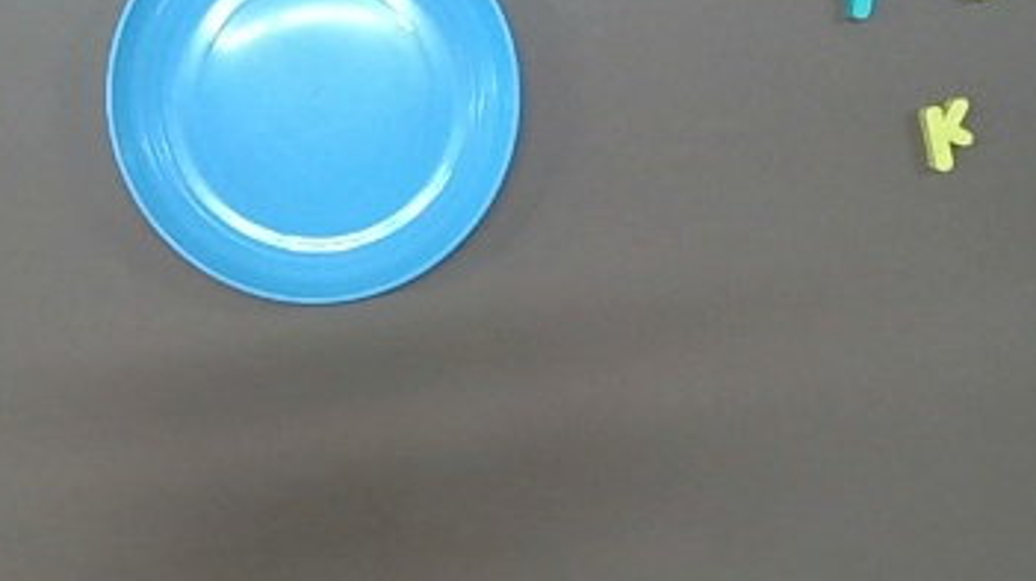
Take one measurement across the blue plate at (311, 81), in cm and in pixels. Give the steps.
Real size ≈ 19.6 cm
Edges: (107, 95), (518, 95)
Size in pixels = 518 − 107 = 411 px
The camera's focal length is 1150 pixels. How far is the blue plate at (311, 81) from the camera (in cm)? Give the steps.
Distance = focal length × real size / size in pixels = 1150 × 19.6 / 411 = 54.8 cm
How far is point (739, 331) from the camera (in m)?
0.584
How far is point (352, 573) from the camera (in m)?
0.605
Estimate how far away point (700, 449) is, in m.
0.593
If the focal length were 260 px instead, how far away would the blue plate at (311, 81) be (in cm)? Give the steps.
Distance = focal length × real size / size in pixels = 260 × 19.6 / 411 = 12.4 cm
